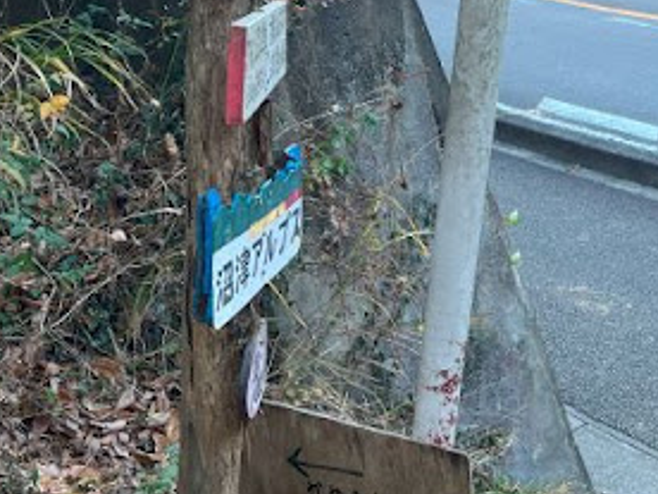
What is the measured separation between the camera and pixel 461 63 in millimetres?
2532

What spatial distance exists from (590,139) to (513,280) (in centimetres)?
424

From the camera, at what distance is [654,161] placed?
778 cm

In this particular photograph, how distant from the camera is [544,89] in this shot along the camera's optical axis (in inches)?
407

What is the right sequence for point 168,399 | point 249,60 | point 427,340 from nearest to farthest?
point 249,60, point 427,340, point 168,399

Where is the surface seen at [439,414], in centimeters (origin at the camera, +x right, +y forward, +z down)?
(23, 263, 35)

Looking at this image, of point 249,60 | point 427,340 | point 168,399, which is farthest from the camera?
point 168,399

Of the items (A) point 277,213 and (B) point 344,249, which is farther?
(B) point 344,249

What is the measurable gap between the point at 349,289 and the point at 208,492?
6.02 feet

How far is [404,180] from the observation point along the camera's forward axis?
4.34 m

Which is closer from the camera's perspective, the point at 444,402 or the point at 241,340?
the point at 241,340

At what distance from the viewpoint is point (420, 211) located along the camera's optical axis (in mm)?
4397

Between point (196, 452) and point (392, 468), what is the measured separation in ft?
1.16

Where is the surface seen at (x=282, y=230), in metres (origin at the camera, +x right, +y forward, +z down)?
(-0.08, 2.32, -0.03)

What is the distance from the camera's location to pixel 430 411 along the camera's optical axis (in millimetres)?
2625

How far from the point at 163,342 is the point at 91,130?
0.83 m

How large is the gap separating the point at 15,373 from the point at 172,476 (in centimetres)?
53

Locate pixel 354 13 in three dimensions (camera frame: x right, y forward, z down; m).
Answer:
(0.09, 4.27, -0.79)

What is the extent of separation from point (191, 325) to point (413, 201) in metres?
2.33

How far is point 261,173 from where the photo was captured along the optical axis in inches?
85.5

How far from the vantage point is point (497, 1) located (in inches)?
97.4

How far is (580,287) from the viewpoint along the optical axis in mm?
6346

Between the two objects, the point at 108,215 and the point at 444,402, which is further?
the point at 108,215
